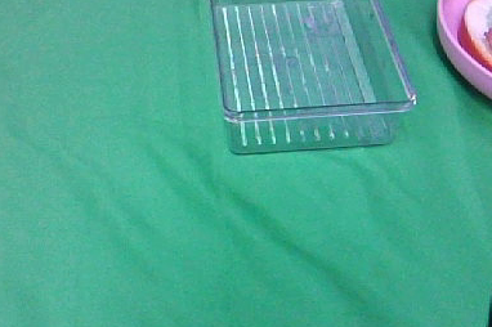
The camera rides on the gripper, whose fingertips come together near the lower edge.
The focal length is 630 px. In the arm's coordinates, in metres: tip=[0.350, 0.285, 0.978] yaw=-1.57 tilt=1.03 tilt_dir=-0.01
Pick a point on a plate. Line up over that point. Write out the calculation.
Plate: pixel (482, 75)
Where the gripper would land: below the image
Offset right in the image ≈ 0.197 m
Offset up in the image ≈ 0.289 m
Image right, in the arm's axes = (cos(yaw), sin(yaw)) = (cos(-1.57), sin(-1.57)) = (0.001, -1.000)
Image up, in the arm's axes = (-sin(yaw), cos(yaw)) = (1.000, 0.001)
Move = offset right × image right + offset up × image up = 0.197 × (0.001, -1.000) + 0.289 × (1.000, 0.001) = (0.289, -0.197) m
Target = tip + move = (0.350, 0.285) + (0.289, -0.197) = (0.639, 0.088) m
Distance to move = √(0.289² + (-0.197)²) = 0.350 m
Lined up before the move (within 0.02 m)? 0.350 ≥ 0.02, so no
